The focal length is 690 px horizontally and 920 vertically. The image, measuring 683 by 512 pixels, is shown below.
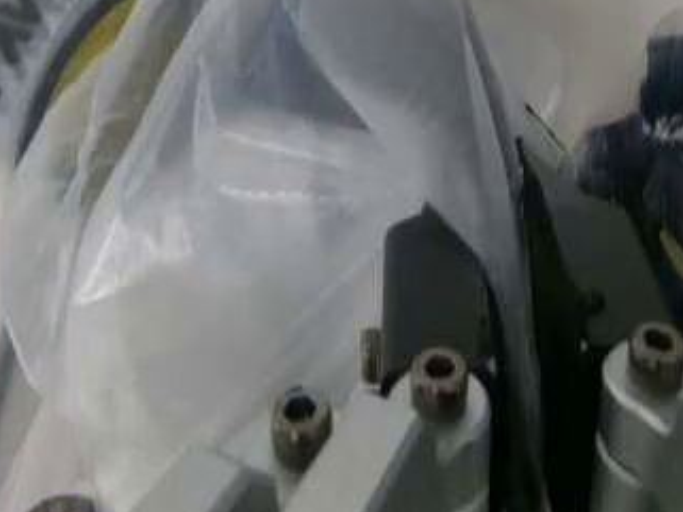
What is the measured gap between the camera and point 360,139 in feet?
0.421

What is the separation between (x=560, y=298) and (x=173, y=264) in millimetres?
83

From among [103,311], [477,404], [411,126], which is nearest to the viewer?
[477,404]

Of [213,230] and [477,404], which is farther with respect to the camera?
[213,230]

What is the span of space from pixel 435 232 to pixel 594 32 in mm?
363

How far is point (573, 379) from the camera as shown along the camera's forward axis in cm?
9.4

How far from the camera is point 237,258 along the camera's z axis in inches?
5.59

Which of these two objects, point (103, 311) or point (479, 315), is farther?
point (103, 311)

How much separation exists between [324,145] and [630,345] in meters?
0.067

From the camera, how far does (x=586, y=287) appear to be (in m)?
0.095

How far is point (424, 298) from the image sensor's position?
98 millimetres

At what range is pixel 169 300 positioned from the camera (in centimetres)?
14.9

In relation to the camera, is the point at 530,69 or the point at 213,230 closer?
the point at 213,230

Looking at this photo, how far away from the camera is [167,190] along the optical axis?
148 mm

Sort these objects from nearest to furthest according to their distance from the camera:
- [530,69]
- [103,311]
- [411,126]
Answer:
1. [411,126]
2. [103,311]
3. [530,69]

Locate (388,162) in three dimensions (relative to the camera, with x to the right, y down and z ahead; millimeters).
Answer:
(9, -13, 126)

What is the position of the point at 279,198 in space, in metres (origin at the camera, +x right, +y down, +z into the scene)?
(-0.012, -0.009, 0.137)

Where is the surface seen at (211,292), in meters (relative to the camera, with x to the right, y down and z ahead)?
(-0.026, 0.005, 0.145)

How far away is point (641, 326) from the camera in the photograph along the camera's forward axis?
0.087 m

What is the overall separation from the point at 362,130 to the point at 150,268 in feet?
0.176

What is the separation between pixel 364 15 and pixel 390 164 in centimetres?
2.1

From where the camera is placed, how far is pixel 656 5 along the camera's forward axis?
41.7cm

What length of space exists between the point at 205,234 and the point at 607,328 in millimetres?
84
